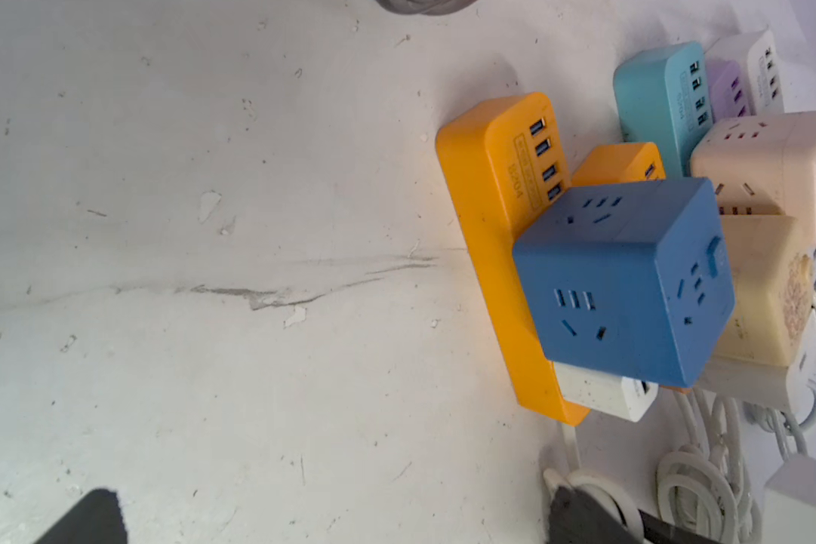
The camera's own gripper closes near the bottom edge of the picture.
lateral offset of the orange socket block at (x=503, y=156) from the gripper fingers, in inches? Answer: right 2.7 in
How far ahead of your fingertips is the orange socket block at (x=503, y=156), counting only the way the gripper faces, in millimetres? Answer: 152 mm
